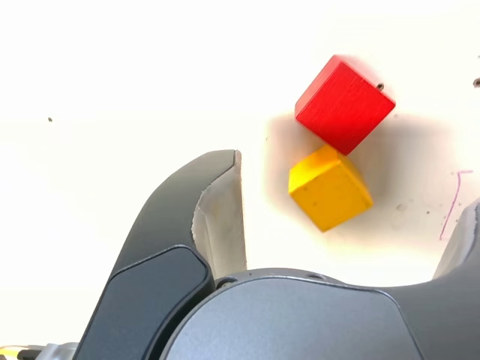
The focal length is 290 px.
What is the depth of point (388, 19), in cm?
17.2
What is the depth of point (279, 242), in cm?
26.8
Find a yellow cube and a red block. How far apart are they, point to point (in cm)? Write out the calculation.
Yellow cube: pixel (327, 187), depth ~ 19.0 cm
Red block: pixel (342, 106), depth ~ 16.6 cm
Offset across the image ~ 4.6 cm
Depth offset = 19.0 - 16.6 = 2.4 cm
Distance = sqrt(offset across the image**2 + depth offset**2) = sqrt(4.6**2 + 2.4**2) = 5.2 cm
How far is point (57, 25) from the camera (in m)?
0.213
